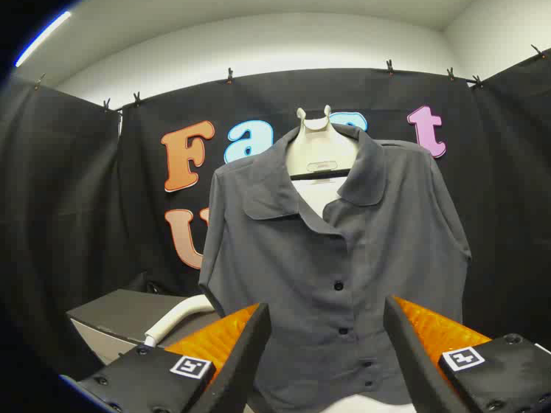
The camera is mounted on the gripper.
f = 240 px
Find the distance between pixel 378,137 and the camera.
Pixel 378,137 sits about 38.7 inches away.

Find the distance between pixel 153,169 and the camera.
Pixel 153,169 sits about 42.4 inches away.

Find the distance between pixel 428,86 and the camera.
Pixel 428,86 sits about 36.8 inches away.

Find the distance between pixel 492,245 and the camera.
Pixel 492,245 sits about 32.5 inches away.

